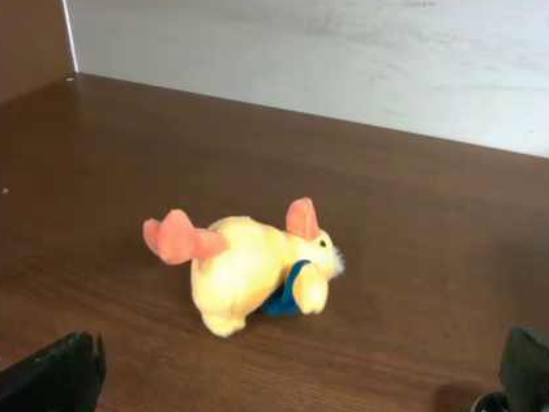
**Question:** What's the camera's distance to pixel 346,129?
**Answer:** The depth is 0.594 meters.

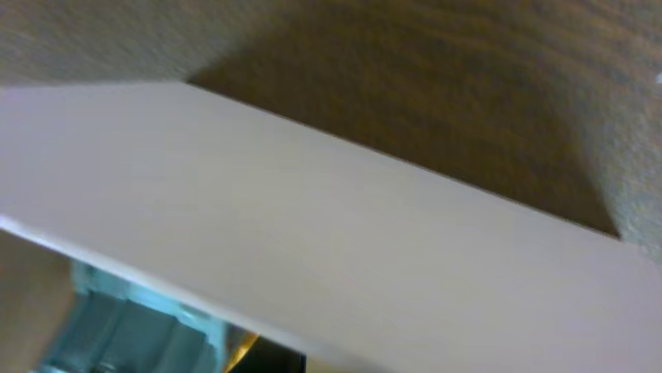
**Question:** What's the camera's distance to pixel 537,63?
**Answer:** The depth is 0.114 meters.

